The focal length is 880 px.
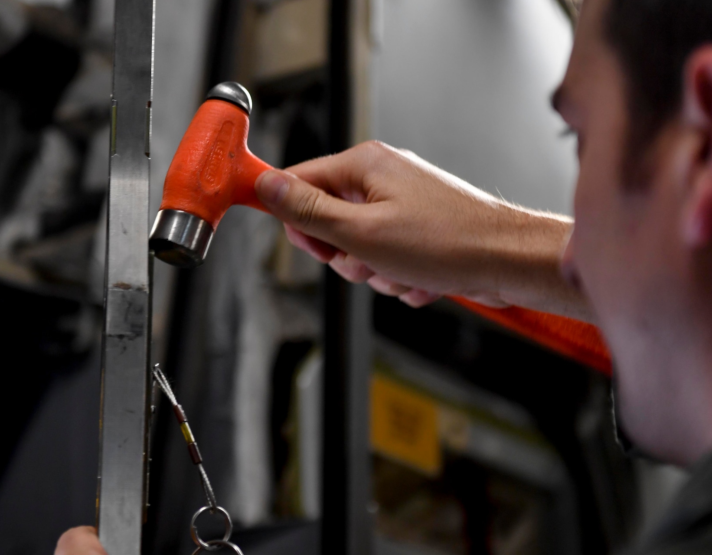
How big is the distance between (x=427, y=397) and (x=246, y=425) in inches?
26.8

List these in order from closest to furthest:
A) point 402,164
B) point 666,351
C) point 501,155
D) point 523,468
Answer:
point 666,351
point 402,164
point 501,155
point 523,468

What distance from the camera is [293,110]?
5.60ft

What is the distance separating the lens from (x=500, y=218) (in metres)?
0.86

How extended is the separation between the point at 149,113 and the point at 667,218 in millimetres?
348

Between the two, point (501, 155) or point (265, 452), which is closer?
point (265, 452)

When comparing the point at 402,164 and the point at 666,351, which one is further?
the point at 402,164

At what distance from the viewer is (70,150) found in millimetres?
1708

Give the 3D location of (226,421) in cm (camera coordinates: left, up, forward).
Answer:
(22, -24, 149)

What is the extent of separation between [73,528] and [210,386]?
99 centimetres

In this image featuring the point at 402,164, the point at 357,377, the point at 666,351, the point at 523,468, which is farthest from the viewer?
the point at 523,468

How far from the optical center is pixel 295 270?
1.60 m

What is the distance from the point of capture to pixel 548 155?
7.33 feet

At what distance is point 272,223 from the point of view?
5.33ft

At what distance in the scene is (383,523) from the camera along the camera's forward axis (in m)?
2.02

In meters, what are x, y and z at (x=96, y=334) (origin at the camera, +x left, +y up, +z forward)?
(0.48, -0.11, 1.62)

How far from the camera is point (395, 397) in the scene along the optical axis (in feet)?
6.07

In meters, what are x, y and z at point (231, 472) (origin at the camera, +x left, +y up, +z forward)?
(0.21, -0.33, 1.48)

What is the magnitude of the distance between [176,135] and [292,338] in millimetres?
422

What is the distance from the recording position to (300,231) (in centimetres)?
83

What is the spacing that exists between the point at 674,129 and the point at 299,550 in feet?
3.63

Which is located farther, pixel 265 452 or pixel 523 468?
pixel 523 468

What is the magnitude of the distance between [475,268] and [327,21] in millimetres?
931
